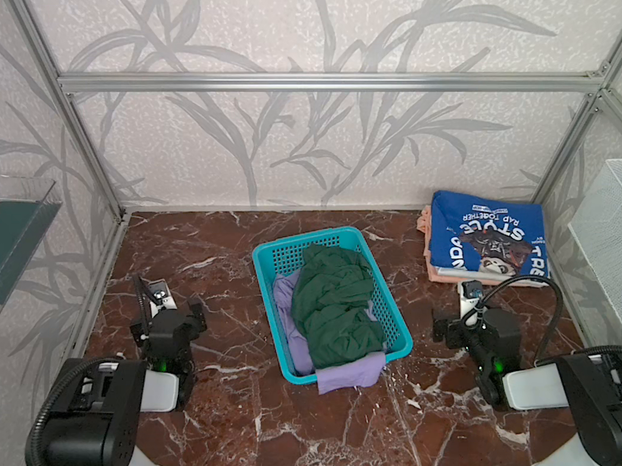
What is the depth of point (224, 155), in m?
1.147
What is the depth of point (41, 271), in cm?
94.7
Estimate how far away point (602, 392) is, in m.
0.490
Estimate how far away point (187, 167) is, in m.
1.177
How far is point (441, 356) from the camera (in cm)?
95.5
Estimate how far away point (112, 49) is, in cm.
93.4
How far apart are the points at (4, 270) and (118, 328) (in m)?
0.388
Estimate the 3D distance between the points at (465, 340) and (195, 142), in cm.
78.9
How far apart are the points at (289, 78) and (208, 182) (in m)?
0.390
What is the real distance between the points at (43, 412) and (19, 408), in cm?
54.2
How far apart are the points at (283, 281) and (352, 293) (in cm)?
17.4
